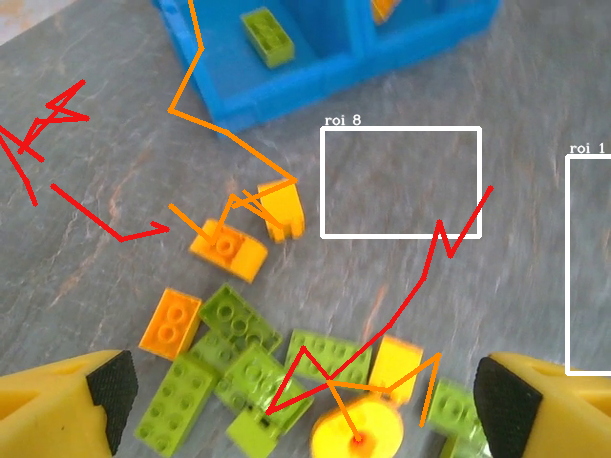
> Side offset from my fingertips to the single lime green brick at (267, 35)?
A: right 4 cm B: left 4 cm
B: left 4 cm
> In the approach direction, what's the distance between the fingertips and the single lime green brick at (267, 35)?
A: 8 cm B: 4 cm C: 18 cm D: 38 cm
D: 38 cm
